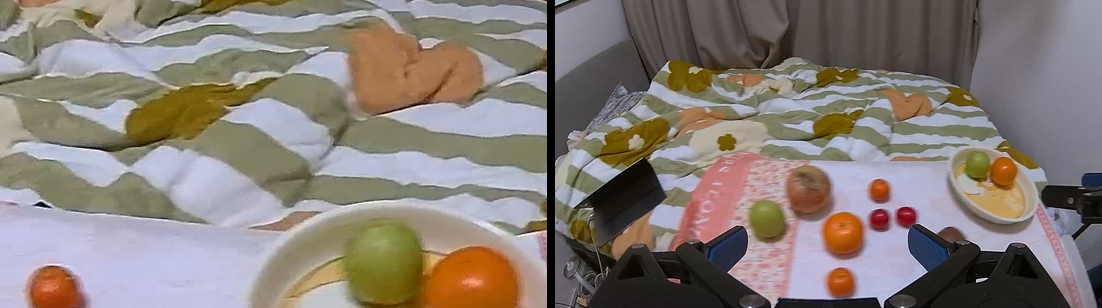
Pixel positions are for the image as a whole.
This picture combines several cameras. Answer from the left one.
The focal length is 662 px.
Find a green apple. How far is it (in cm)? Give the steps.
Location: (383, 262)
Edge pixels: (341, 264), (425, 264)
Size in the image = 425 - 341 = 84 px
Real size: about 5.1 cm
Distance from the camera = focal length * real size / size in the image = 662 * 5.1 / 84 = 40.2 cm
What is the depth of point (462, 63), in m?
0.95
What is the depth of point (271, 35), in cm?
108.7
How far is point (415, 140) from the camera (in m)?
0.87
